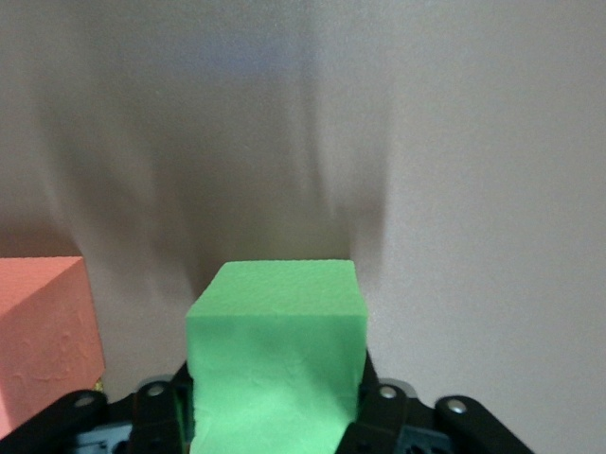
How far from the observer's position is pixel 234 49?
14.4 cm

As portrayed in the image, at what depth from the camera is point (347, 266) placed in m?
0.164

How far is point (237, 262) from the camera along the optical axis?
169 millimetres

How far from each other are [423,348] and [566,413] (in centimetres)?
9.6

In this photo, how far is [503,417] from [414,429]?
136 mm

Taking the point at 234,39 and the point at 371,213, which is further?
the point at 371,213

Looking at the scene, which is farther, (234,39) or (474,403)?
(234,39)

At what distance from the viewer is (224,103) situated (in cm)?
15.0

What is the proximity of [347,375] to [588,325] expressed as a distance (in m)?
0.151

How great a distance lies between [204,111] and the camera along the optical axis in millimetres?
151

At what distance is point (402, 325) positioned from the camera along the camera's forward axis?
184 millimetres

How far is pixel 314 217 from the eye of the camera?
0.166m

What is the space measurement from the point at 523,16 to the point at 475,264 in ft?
0.347

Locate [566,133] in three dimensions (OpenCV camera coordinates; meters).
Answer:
(0.114, -0.042, 0.158)

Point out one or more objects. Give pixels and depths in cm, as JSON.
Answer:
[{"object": "green block", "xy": [274, 321], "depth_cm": 11.1}, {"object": "orange block", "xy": [42, 331], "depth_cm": 13.9}]

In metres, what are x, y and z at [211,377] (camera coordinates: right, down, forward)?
(-0.030, 0.046, 0.115)

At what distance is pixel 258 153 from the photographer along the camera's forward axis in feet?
0.514

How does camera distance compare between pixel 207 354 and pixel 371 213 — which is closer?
pixel 207 354
